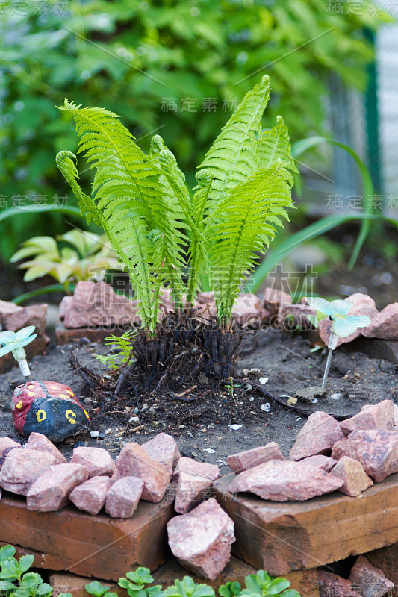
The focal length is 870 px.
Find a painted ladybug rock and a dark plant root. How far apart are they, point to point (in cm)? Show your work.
Painted ladybug rock: at (48, 410), depth ~ 114.3 cm
Dark plant root: at (170, 357), depth ~ 123.0 cm
Difference across the image ~ 17.0 cm
Depth difference = 123.0 - 114.3 = 8.7 cm
Total distance = sqrt(difference across the image**2 + depth difference**2) = sqrt(17.0**2 + 8.7**2) = 19.1 cm
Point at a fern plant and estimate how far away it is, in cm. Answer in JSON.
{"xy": [181, 214], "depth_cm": 121.6}
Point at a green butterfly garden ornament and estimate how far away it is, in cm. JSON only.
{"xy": [338, 323], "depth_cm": 119.0}
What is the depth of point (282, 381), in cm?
130.2
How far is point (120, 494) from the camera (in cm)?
98.5
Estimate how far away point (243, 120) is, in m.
1.245
